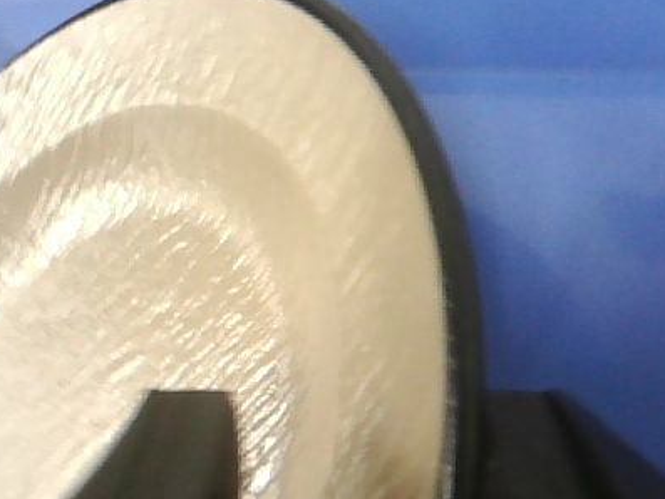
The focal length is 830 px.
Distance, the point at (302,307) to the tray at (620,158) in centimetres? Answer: Approximately 10.0 centimetres
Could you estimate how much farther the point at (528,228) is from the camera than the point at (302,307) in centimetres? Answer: Approximately 6.4 centimetres
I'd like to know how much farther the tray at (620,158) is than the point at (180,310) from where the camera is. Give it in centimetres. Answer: Approximately 3.7 centimetres
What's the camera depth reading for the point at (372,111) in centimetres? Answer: Approximately 12.8 centimetres
